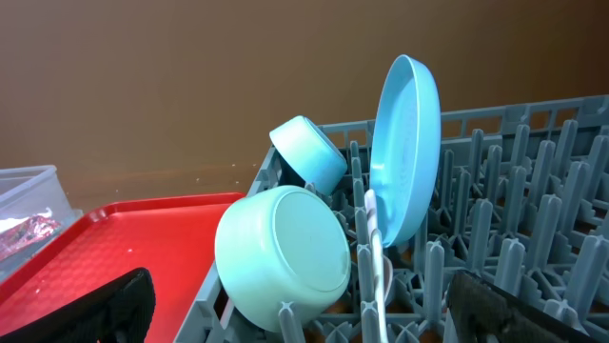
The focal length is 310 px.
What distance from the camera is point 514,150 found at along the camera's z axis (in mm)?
407

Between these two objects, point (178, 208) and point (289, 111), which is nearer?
point (178, 208)

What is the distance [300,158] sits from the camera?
0.370 meters

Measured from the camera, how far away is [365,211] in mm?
348

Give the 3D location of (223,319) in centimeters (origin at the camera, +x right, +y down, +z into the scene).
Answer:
(-5.6, 10.7, 22.1)

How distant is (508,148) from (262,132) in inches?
16.51

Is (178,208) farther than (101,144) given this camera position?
No

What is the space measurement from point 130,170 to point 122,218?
8.73 inches

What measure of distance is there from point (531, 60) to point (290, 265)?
1.818 feet

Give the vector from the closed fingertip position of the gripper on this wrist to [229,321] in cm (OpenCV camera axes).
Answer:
(-5.2, 7.5, 12.9)

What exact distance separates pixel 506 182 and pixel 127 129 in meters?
0.686

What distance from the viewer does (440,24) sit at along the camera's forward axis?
0.502 m

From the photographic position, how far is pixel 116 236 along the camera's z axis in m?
0.462

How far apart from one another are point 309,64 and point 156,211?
14.41 inches

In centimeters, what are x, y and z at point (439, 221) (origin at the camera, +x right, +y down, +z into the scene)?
(16.3, 6.0, 36.5)

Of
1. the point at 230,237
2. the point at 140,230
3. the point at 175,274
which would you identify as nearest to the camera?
the point at 230,237

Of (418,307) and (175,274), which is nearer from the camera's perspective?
(418,307)

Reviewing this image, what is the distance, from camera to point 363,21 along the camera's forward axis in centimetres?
51.2

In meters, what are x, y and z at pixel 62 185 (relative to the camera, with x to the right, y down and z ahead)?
(-0.541, 0.033, 0.692)

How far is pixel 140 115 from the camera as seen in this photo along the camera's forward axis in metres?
0.633

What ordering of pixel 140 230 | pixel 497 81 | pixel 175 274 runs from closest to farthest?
pixel 175 274
pixel 140 230
pixel 497 81

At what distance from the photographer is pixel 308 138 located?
14.86 inches

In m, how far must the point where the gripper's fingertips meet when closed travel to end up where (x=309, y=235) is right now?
0.149

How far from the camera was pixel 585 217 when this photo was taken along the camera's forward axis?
32.8cm

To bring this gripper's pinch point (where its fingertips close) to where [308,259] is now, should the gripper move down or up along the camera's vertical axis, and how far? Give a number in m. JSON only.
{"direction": "down", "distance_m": 0.031}

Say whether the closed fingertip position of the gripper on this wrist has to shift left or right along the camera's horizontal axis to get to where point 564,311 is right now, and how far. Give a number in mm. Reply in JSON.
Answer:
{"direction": "right", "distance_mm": 147}

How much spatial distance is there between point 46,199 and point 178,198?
19.3cm
